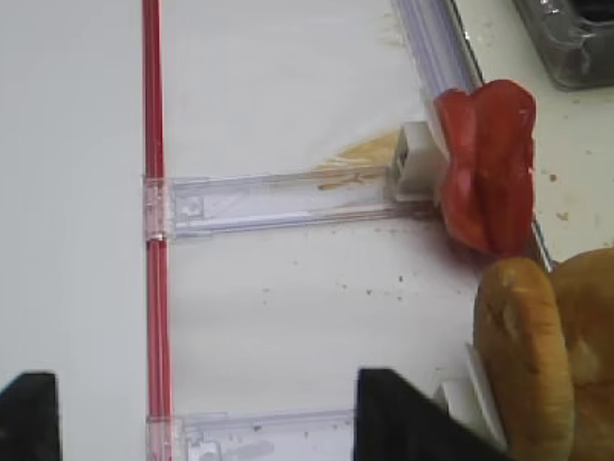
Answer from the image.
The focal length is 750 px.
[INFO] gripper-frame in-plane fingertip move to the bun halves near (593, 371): right by 14 centimeters, down by 7 centimeters
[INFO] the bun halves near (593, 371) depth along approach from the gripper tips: 14 centimeters
